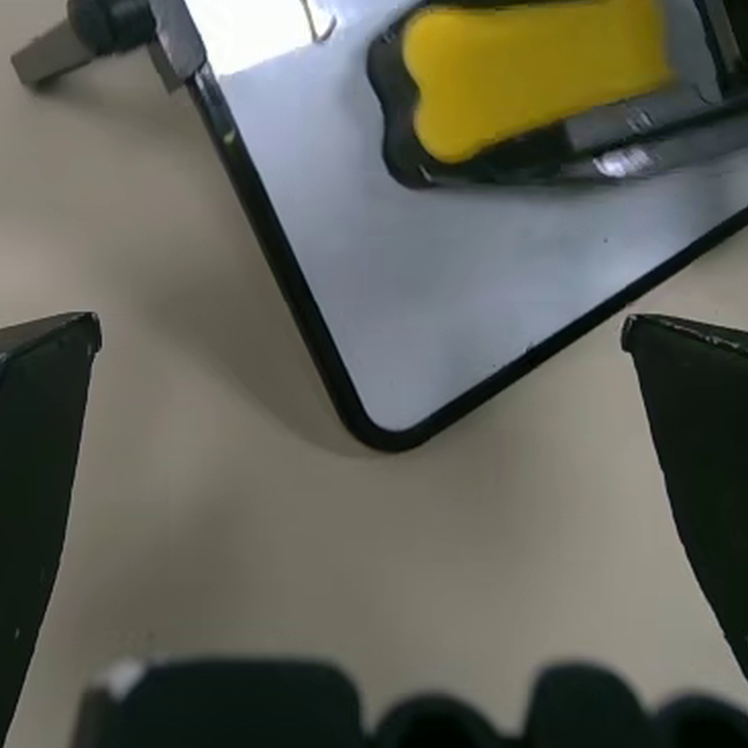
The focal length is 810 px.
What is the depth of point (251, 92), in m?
0.14
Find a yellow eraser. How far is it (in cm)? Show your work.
Pixel: (500, 74)
Edge pixels: (419, 89), (665, 50)
Apparent span = sqrt((665 - 419)**2 + (89 - 50)**2) = 249 px
True span ~ 5.1 cm
Distance from the camera = focal length * true span / apparent span = 810 * 5.1 / 249 = 16.6 cm
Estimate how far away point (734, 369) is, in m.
0.08
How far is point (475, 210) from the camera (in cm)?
16.3
